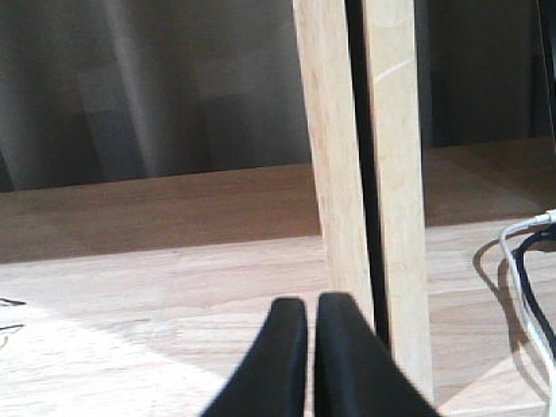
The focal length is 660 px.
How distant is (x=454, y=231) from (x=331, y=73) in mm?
247

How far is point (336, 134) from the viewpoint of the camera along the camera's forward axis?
0.822ft

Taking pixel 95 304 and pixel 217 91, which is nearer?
pixel 95 304

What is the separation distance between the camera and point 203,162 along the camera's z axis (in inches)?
26.61

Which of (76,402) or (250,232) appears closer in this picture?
(76,402)

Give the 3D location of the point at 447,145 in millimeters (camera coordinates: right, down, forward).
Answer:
(166, -62, 647)

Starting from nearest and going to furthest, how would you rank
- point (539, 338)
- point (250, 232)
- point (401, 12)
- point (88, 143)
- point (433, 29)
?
1. point (401, 12)
2. point (539, 338)
3. point (250, 232)
4. point (433, 29)
5. point (88, 143)

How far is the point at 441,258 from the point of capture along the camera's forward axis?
428 millimetres

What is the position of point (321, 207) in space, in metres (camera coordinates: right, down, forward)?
(0.018, 0.000, 0.266)

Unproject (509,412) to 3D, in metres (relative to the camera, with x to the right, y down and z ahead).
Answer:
(0.109, 0.096, 0.317)

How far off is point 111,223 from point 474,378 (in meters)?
0.32

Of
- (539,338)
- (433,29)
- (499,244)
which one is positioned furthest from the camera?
(433,29)

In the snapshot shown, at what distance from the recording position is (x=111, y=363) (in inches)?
15.19

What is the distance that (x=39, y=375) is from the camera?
15.23 inches

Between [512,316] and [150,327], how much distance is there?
210 millimetres

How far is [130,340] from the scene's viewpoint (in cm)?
40.1

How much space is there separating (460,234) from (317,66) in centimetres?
25.0

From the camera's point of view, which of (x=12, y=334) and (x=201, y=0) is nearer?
(x=12, y=334)

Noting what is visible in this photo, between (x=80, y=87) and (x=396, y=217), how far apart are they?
0.46 meters

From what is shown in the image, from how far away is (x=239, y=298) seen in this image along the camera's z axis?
42.1 centimetres

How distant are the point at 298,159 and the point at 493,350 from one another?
1.175 ft

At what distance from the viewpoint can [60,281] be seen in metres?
0.47

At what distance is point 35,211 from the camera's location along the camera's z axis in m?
0.58
